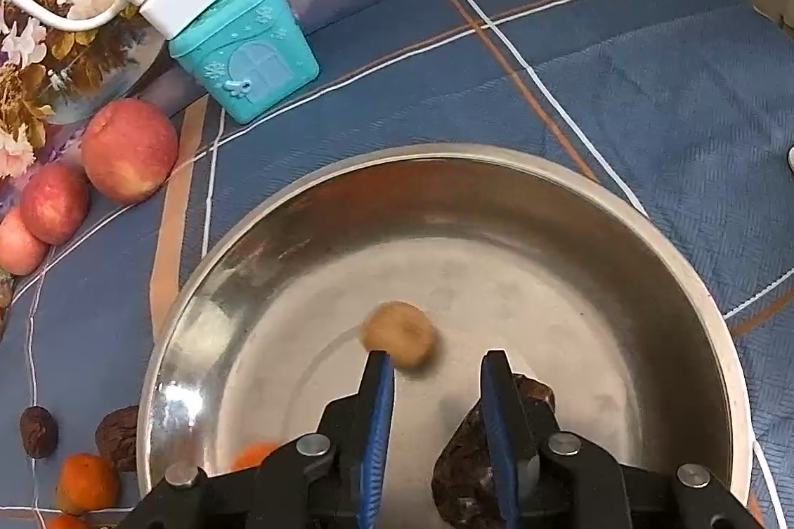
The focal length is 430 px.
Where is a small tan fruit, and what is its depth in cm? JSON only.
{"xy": [400, 326], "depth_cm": 16.1}
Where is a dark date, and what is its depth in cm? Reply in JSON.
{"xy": [471, 480], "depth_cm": 11.1}
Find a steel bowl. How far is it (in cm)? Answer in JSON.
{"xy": [681, 263], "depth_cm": 12.0}
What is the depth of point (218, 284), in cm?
17.7
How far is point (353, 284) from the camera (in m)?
0.186
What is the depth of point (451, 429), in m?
0.150
